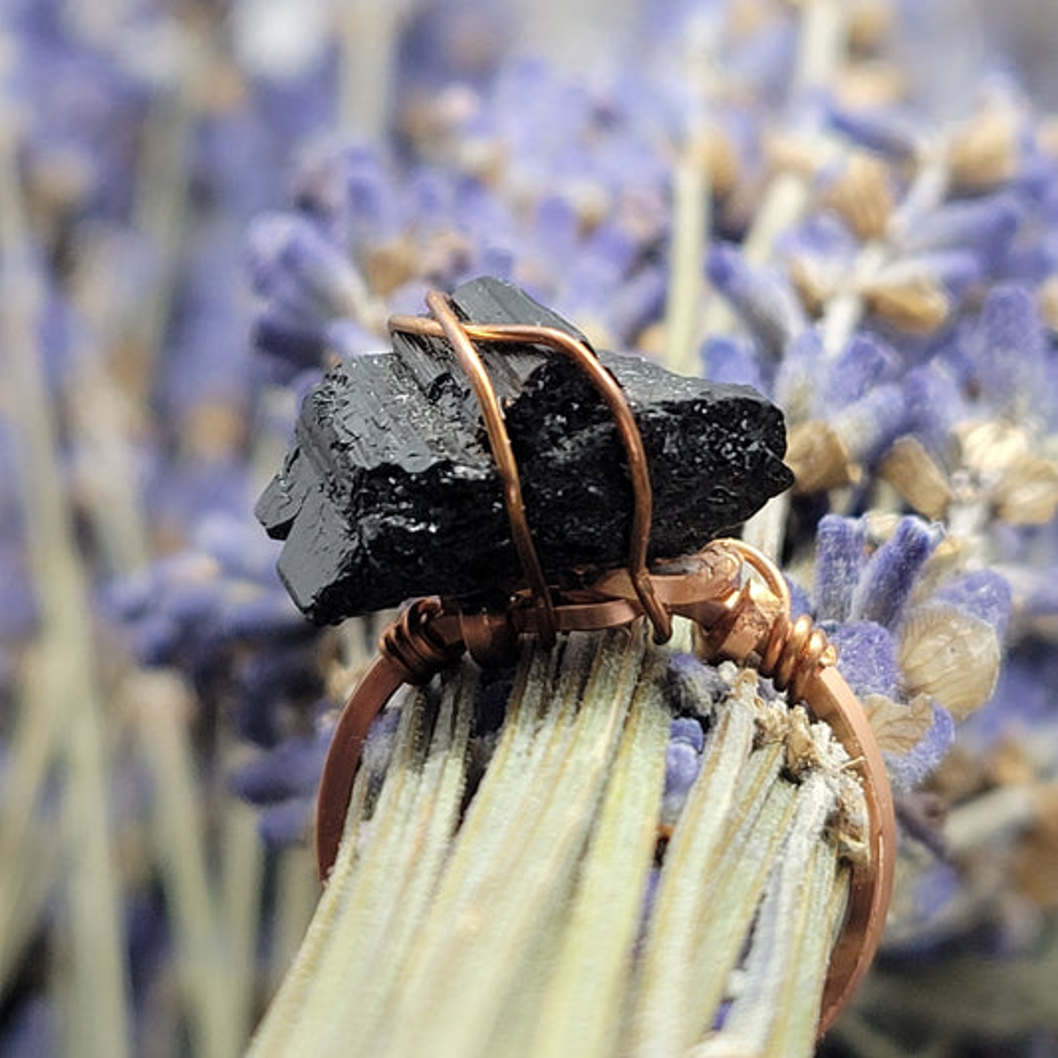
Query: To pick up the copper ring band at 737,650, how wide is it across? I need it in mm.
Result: 19
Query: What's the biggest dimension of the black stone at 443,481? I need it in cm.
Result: 1.8
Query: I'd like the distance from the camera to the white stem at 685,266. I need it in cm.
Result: 10.3
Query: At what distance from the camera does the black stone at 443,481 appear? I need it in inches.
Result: 2.7
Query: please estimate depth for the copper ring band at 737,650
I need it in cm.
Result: 7.4
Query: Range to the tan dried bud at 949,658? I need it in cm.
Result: 7.8
